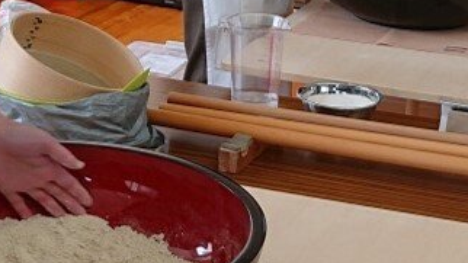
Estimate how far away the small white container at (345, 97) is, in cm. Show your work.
Endpoints: (297, 94), (380, 103)
Actual span ≈ 12.9 cm
Span in pixels = √((380 - 297)² + (103 - 94)²) = 83 px
Focal length ≈ 1060 px
Depth = focal length × actual span / span in pixels = 1060 × 12.9 / 83 = 164.7 cm
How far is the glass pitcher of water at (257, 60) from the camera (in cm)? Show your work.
Endpoints: (253, 12), (254, 104)
Actual span ≈ 14.6 cm
Span in pixels = √((254 - 253)² + (104 - 12)²) = 92 px
Depth = focal length × actual span / span in pixels = 1060 × 14.6 / 92 = 168.2 cm
